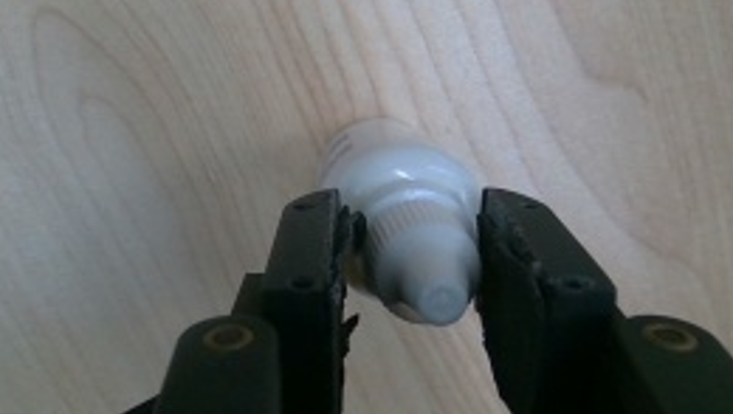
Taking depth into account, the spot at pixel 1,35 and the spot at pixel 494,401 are sixteen centimetres apart.
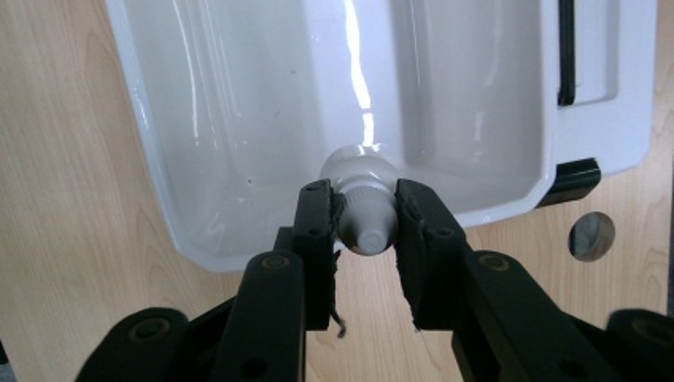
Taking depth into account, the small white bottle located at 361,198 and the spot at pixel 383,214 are one centimetre apart.
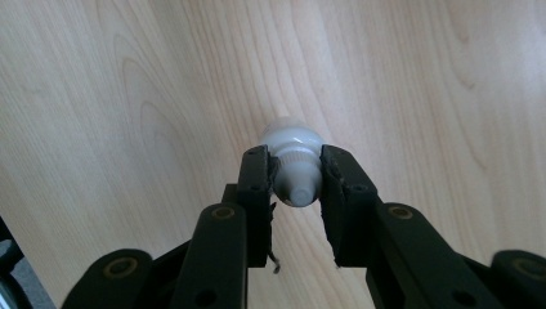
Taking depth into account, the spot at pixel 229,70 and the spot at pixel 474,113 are eighteen centimetres apart.
